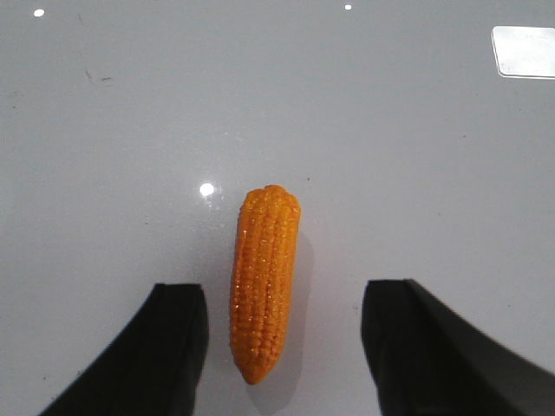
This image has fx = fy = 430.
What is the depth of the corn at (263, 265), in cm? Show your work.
Physical size ≈ 13.6 cm
Endpoints: (251, 383), (272, 186)
Apparent size = √((272 − 251)² + (383 − 186)²) = 198 px
Depth = focal length × physical size ÷ apparent size = 430 × 13.6 ÷ 198 = 29.5 cm
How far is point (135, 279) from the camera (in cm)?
33.0
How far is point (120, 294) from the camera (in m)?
0.33
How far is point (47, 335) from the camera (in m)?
0.31
